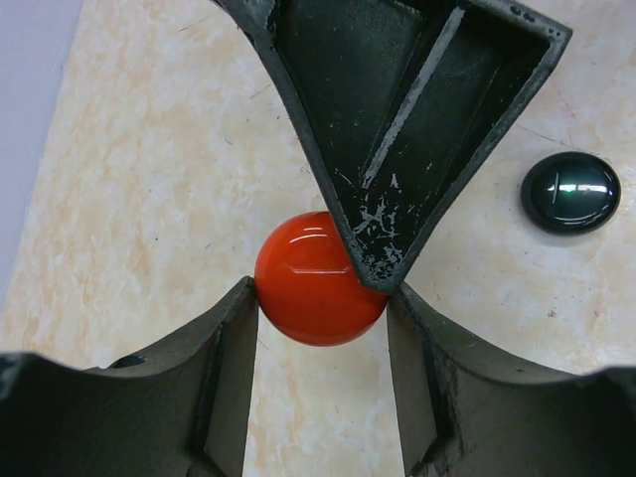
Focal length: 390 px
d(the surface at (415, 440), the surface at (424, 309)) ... 1.3 inches
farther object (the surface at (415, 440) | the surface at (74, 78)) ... the surface at (74, 78)
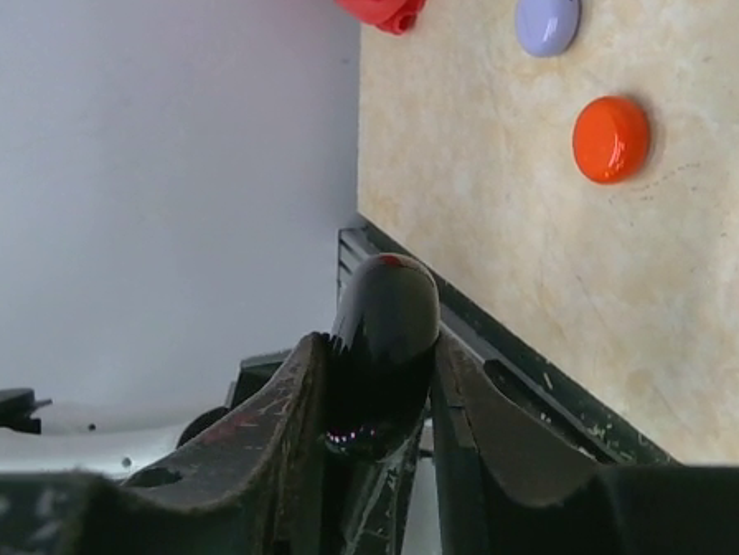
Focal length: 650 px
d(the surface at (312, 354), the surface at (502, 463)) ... 2.3 inches
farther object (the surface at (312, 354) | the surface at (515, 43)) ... the surface at (515, 43)
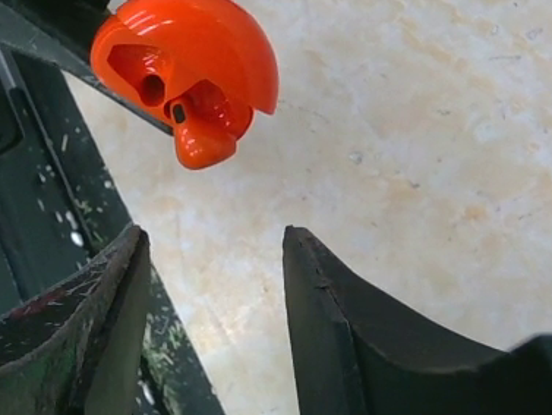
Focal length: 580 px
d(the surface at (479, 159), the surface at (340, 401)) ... 13.3 inches
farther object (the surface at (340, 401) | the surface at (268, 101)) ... the surface at (268, 101)
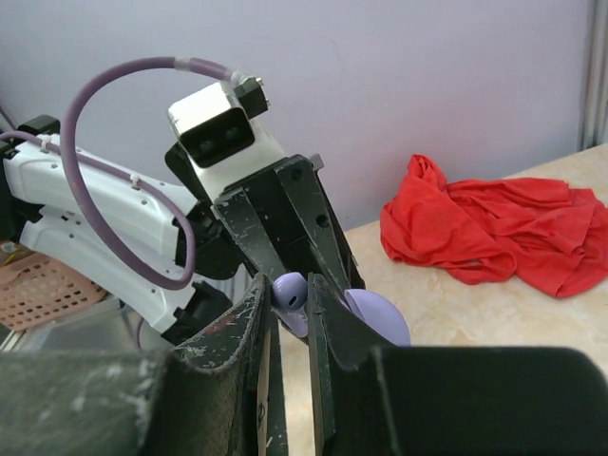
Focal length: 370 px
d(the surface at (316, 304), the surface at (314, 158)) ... 6.0 inches
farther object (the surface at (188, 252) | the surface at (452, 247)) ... the surface at (452, 247)
